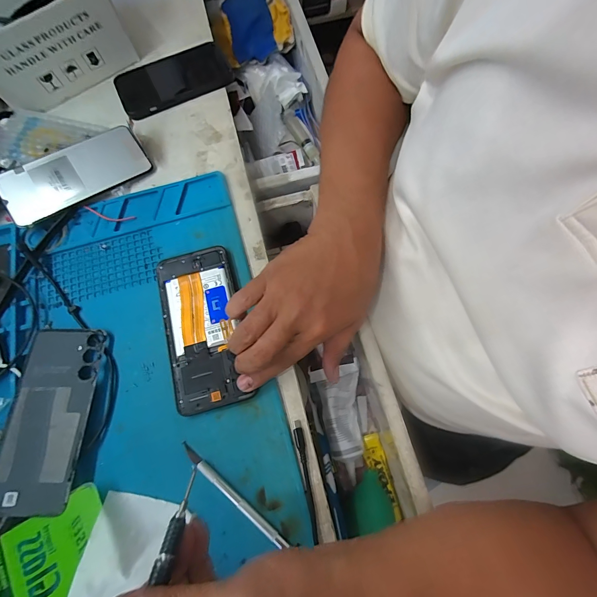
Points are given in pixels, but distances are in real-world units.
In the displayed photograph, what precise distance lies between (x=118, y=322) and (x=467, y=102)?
1.161 ft

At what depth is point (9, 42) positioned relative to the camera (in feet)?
1.178

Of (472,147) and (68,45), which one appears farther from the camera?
(68,45)

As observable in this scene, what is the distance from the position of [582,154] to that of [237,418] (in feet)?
0.988

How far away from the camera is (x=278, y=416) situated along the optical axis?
0.976ft

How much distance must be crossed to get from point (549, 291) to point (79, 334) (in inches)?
15.42

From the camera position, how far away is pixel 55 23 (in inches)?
14.52

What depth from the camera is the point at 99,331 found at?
323mm

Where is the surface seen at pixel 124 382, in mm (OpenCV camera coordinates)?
(-170, 82, 315)

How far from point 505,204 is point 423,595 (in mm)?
242

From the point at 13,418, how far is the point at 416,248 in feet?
1.299

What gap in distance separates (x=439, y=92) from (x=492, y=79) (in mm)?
58

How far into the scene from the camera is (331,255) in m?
0.265

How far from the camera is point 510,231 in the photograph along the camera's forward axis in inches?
7.64

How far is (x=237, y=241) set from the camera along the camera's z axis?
0.356 metres

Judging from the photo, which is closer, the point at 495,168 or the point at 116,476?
the point at 495,168

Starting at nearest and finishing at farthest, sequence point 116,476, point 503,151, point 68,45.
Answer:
1. point 503,151
2. point 116,476
3. point 68,45

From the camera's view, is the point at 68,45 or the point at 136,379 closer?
the point at 136,379

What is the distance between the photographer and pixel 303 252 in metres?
0.271

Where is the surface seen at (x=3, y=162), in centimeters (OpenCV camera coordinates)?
(-34.8, -16.0, 38.0)

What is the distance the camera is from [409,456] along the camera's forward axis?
0.303 m

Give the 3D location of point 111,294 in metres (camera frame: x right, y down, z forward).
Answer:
(-0.200, -0.005, 0.345)

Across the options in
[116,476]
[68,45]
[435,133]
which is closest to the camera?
[435,133]
